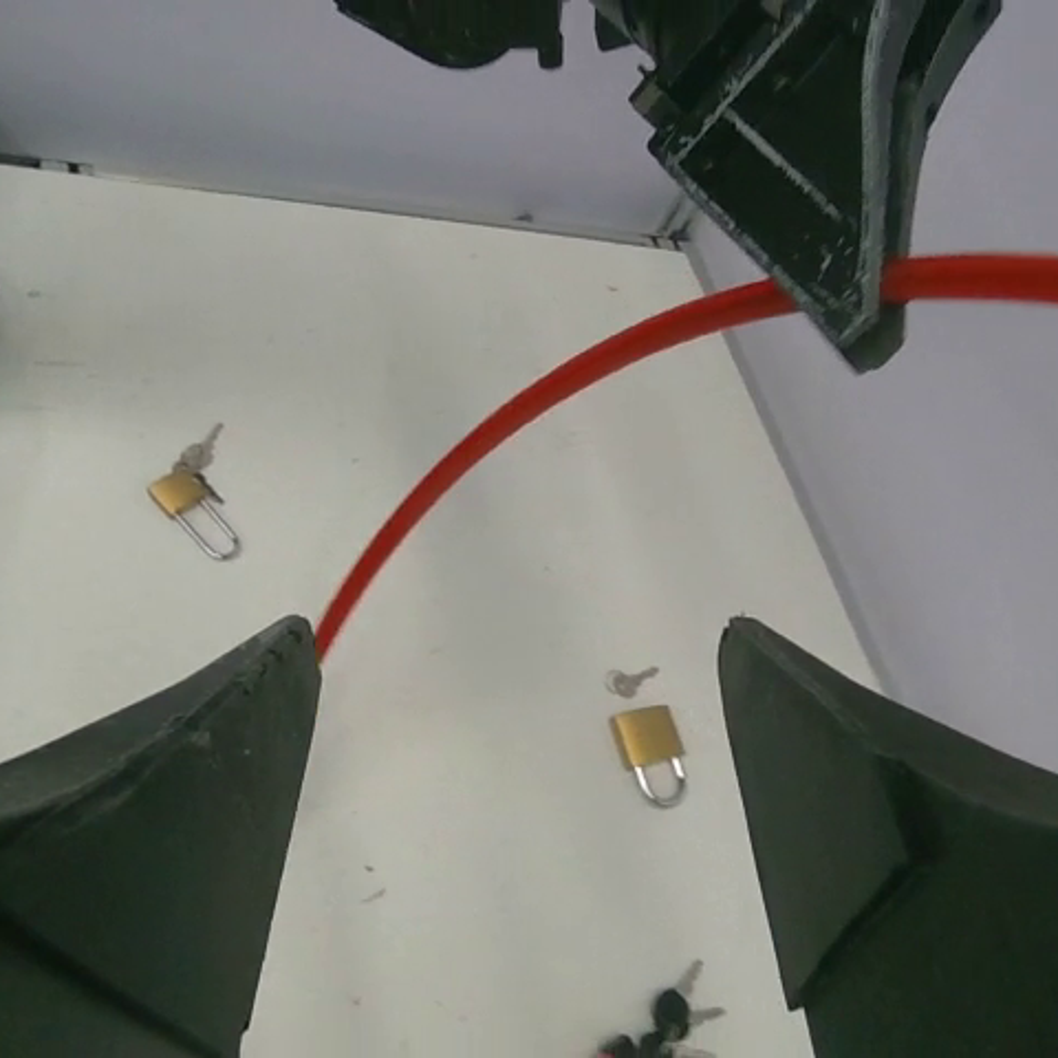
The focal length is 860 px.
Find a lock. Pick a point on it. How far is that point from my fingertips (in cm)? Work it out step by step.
Where the fingertips would meet: at (521, 636), depth ≈ 14.9 cm
Lock: at (646, 737), depth ≈ 62.3 cm
Forward = object depth − fingertip depth = 62.3 − 14.9 = 47.4 cm
Right of the fingertips ≈ 8.6 cm
Down from the fingertips ≈ 12.9 cm
Straight-line distance = √(forward² + right² + down²) = √(47.4² + 8.6² + 12.9²) = 49.9 cm
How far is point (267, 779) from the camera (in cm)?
11.9
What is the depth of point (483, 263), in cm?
84.7
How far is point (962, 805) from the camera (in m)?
0.071
